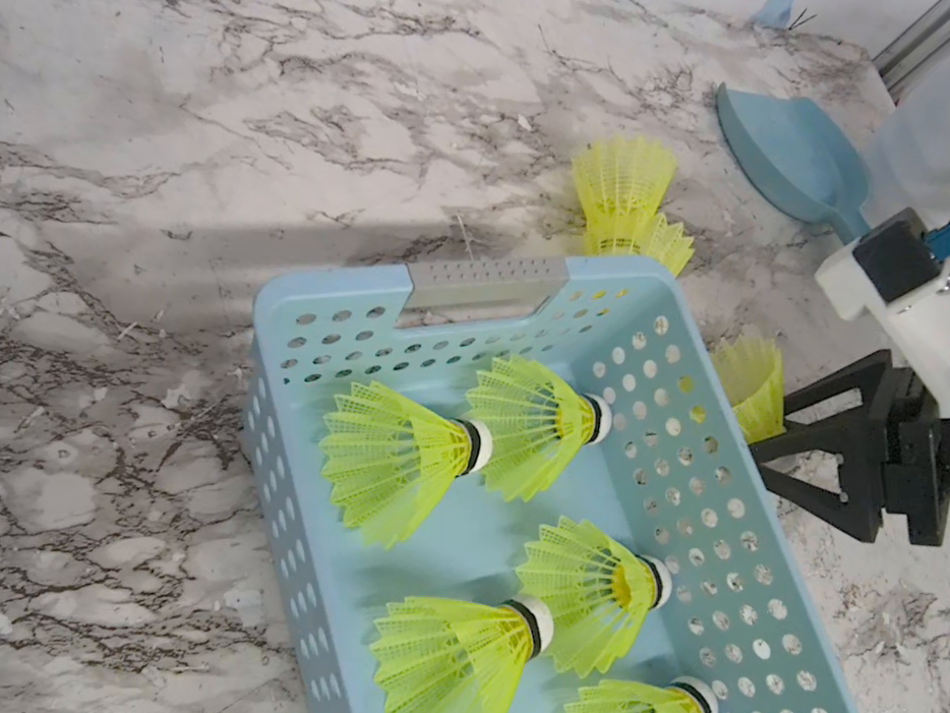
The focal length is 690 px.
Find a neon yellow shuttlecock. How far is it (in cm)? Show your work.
Location: (450, 649)
Endpoints: (376, 624), (512, 699)
Size in pixels = √((512 - 376)² + (699 - 624)²) = 155 px
Actual size ≈ 6.0 cm
Distance from the camera = focal length · actual size / size in pixels = 690 · 6.0 / 155 = 26.7 cm
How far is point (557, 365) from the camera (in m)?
0.364
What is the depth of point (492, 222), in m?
0.415
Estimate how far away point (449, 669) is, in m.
0.264
